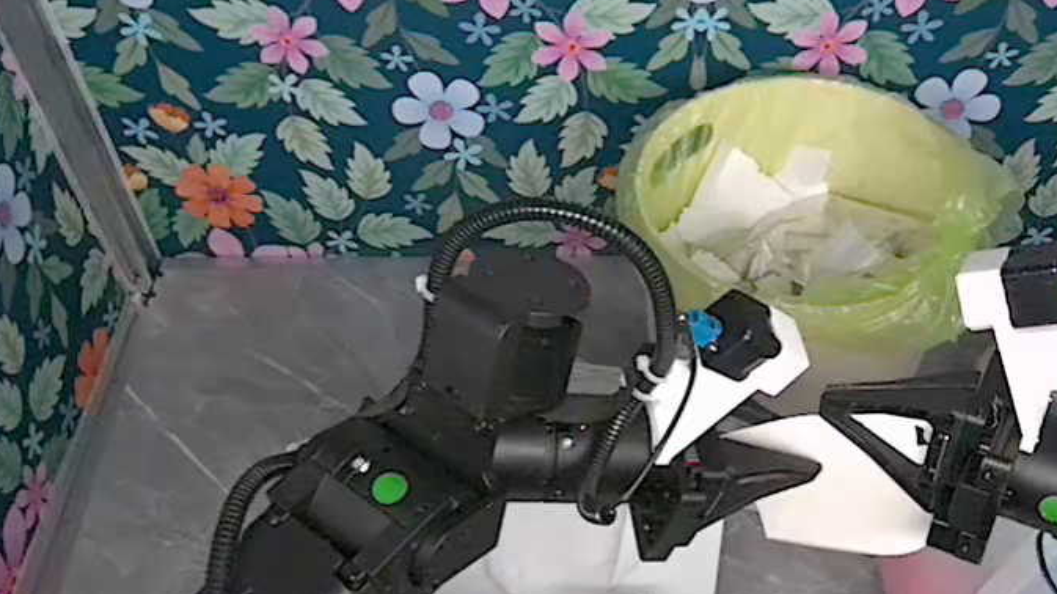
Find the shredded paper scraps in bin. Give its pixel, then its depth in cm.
(790, 231), 102.3 cm
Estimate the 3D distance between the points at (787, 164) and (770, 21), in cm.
14.1
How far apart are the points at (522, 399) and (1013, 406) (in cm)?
22.8
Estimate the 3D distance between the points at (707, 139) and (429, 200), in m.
0.358
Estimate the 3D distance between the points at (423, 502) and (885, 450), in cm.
24.1
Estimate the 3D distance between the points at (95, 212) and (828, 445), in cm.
89.5
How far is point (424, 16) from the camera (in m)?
1.038
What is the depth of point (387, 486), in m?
0.499
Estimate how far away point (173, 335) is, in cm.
116.9
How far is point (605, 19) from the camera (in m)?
1.048
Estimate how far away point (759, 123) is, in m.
0.979
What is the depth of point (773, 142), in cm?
99.1
